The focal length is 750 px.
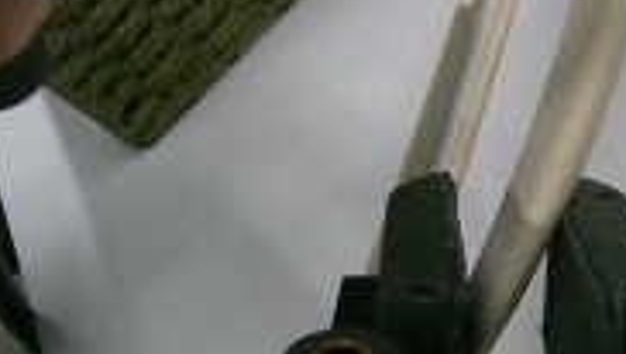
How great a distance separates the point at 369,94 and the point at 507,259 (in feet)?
0.54

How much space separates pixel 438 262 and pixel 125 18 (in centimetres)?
23.6

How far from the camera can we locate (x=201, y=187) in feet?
0.92

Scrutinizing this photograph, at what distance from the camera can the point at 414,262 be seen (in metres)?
0.08

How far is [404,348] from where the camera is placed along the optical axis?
0.08 meters

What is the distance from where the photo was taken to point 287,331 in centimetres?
21.1

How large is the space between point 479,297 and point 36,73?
120mm

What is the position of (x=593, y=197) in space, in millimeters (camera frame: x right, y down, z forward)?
(37, 3, 94)

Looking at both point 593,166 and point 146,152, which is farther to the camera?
point 146,152

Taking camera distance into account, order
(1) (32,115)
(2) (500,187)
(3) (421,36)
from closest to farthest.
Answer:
(2) (500,187), (3) (421,36), (1) (32,115)

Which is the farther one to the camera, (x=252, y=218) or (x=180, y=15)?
(x=180, y=15)

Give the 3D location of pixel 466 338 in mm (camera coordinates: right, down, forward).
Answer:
(19, 20, 89)

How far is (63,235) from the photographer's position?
323mm

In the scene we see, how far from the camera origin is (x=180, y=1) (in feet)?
0.97

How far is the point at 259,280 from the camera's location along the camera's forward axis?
23.1 centimetres

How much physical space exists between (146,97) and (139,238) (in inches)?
2.31

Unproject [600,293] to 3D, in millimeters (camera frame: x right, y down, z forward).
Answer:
(30, 12, 75)

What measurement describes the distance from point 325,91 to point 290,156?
27 millimetres

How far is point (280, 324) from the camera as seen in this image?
8.46 inches

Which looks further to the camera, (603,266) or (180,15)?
(180,15)

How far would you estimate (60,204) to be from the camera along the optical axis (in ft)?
1.12

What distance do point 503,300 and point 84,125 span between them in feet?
1.02

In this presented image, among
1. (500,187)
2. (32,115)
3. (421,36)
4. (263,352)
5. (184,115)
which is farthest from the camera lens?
(32,115)
